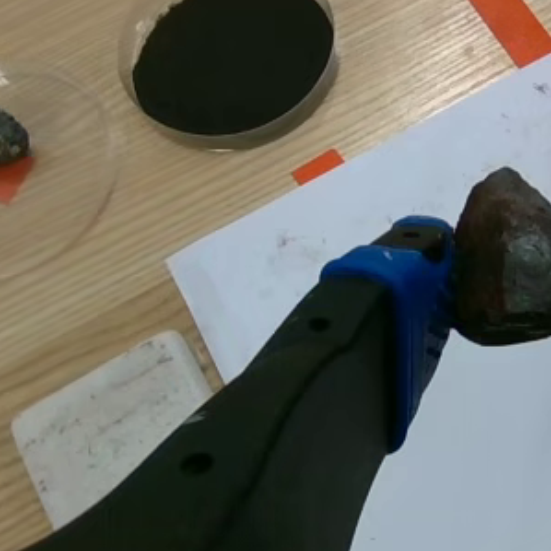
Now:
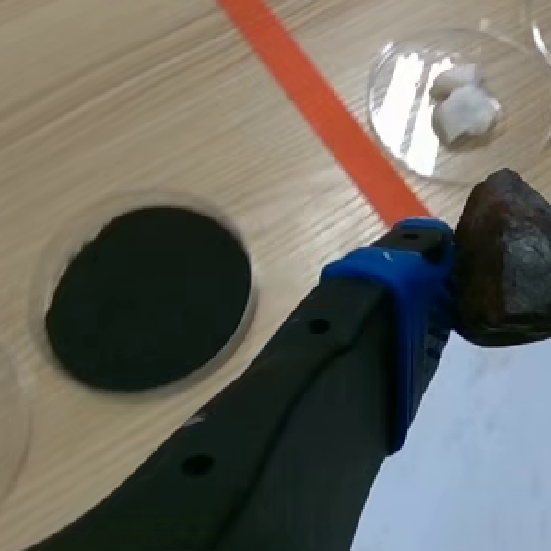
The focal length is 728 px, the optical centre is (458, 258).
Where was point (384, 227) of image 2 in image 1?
[469, 5]
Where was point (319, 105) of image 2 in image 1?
out of view
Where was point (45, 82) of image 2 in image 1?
out of view
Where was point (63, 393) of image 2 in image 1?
[147, 140]
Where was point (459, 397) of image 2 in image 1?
[537, 169]
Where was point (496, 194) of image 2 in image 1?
on the gripper
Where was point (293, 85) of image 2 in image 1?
out of view
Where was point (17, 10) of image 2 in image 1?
out of view
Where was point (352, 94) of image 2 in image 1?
out of view
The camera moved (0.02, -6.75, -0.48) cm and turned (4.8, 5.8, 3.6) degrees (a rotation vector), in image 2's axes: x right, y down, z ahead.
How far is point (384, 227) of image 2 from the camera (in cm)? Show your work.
In image 1: (469, 5)
Lens distortion: small
With the camera's turn undone = (469, 5) rotated by (-4.8, -5.8, -3.6) degrees = (382, 73)
Disparity in y = 73 - 227 = -154 px
Pixels from centre = 73 - 258 = -185 px
Depth = (focal length × move down - pixels from centre × move ahead) / disparity = (728 × (-6.75) - (-185) × (-0.48)) / (-154) = (-4914 - 88.8) / (-154) = -5002.8 / (-154) = 32.5 cm
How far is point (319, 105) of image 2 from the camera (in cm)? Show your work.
In image 1: out of view, so can't triangulate
Depth by eye ≈ 34.3 cm
